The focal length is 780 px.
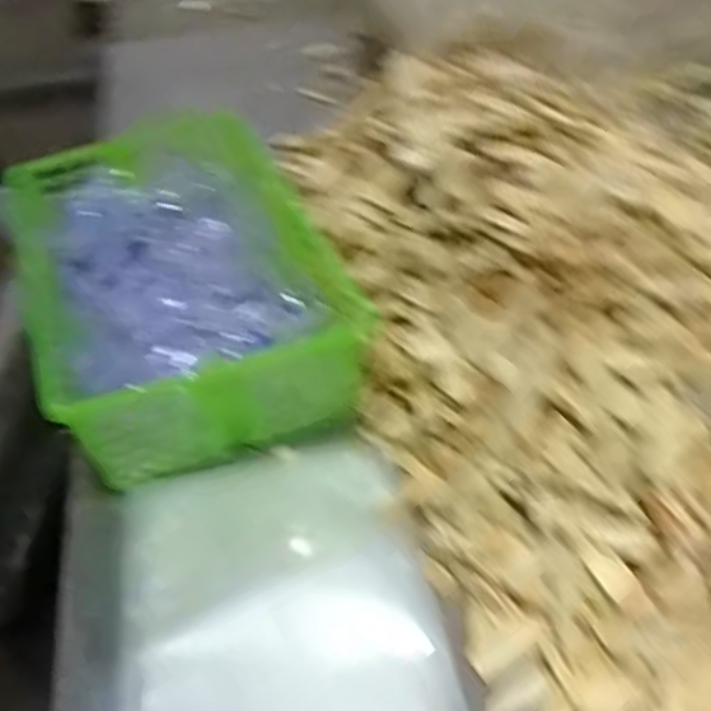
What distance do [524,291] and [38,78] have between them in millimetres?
2038

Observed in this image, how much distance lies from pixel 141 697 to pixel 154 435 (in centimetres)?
17.1

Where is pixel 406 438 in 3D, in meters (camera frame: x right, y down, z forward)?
(0.037, 0.060, 0.574)

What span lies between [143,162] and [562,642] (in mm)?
582

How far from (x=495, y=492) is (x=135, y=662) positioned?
0.239 meters

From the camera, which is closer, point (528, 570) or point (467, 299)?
point (528, 570)

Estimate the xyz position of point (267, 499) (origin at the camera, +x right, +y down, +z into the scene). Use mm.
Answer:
(-59, 97, 529)

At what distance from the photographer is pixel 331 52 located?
1088 mm

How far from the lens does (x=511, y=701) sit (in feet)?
1.418

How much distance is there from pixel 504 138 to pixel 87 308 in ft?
1.232

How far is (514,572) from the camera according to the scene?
472 mm

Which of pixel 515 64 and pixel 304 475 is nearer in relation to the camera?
pixel 304 475

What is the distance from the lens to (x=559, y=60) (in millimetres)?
876

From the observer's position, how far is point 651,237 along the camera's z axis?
46.6 centimetres

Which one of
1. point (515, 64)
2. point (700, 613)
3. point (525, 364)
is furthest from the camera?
point (515, 64)

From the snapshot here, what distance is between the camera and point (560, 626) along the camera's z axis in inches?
17.69

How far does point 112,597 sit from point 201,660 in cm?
8.0

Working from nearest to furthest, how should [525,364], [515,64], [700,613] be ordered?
[700,613] → [525,364] → [515,64]

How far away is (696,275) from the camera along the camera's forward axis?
0.455 metres

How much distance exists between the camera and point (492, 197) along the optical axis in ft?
1.780

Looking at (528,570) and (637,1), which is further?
(637,1)

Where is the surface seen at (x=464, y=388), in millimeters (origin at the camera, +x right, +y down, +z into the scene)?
(73, 22, 522)

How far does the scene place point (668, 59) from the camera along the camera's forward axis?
909mm
